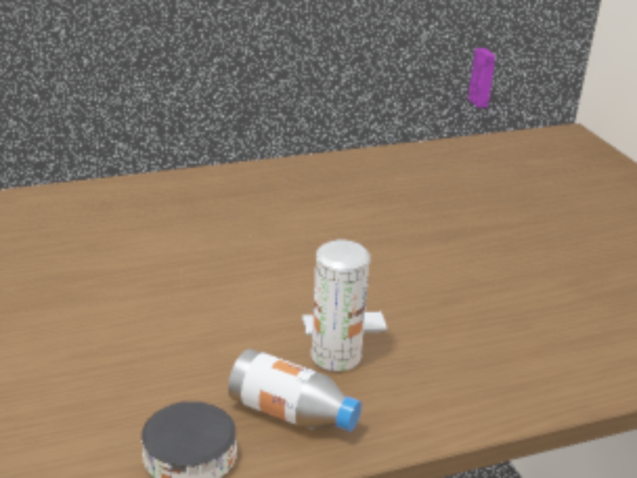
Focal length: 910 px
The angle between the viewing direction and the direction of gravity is 60 deg.
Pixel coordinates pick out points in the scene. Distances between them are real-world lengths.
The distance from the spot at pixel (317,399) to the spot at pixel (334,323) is 0.098m.
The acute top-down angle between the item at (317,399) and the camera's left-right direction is 27 deg.
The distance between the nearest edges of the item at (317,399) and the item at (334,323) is 0.048m.
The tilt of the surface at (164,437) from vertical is 90 deg.
